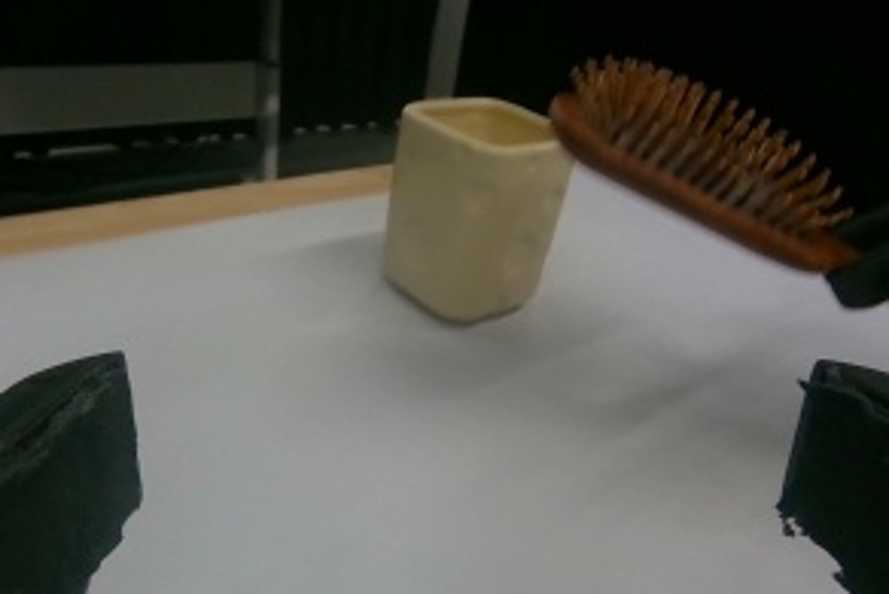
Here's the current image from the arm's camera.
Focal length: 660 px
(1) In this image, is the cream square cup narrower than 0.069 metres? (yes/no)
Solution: no
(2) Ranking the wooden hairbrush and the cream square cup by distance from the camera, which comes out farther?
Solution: the cream square cup
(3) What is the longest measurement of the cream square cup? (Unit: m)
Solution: 0.144 metres
